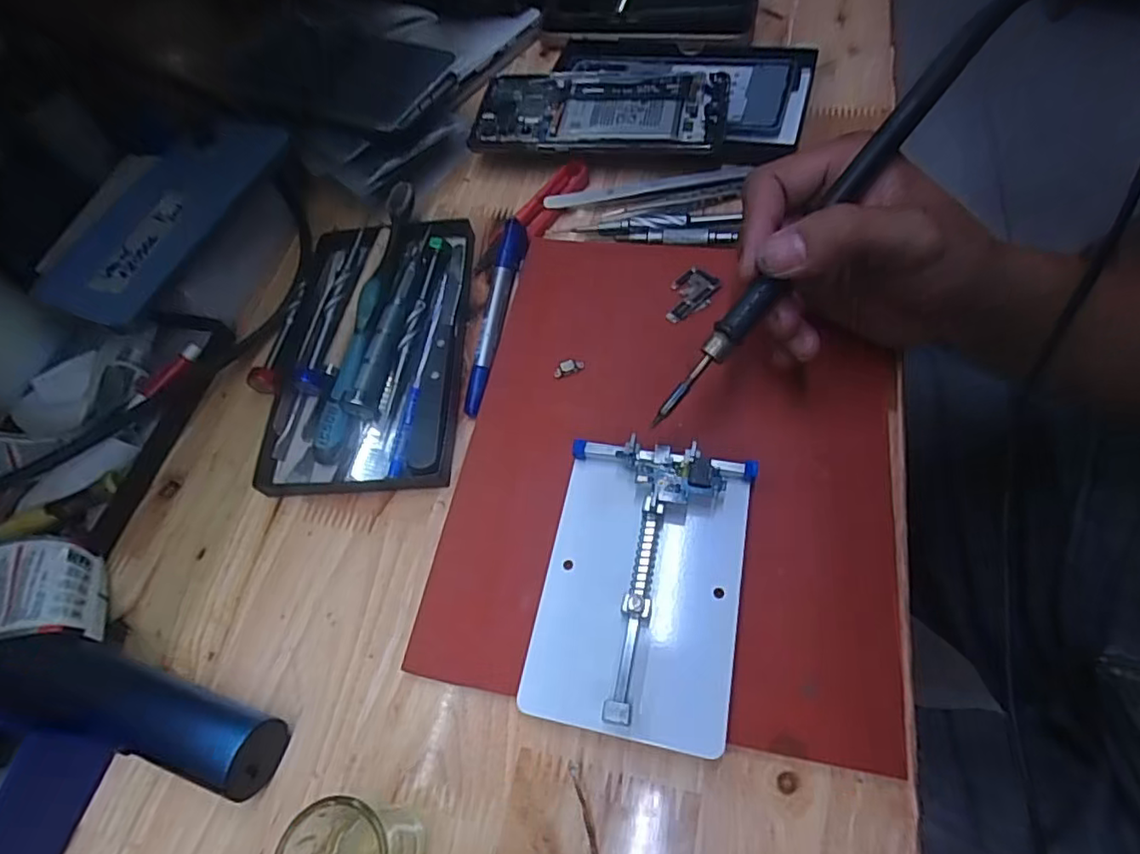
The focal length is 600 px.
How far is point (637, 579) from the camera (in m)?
0.23
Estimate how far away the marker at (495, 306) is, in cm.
32.9
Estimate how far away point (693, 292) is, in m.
0.32
